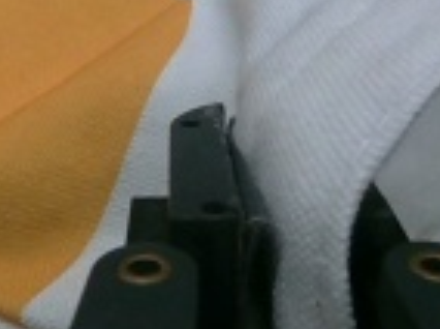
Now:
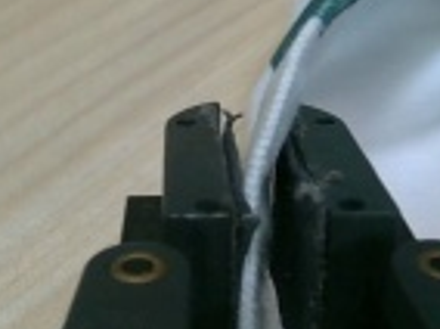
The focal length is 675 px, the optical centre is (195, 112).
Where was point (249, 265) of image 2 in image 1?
moved
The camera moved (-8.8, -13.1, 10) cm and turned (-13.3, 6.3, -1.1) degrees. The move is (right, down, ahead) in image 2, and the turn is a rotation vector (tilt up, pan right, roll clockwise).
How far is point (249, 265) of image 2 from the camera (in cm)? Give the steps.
Same point in image 1: it moved, so can't triangulate
Estimated depth ~ 8.9 cm
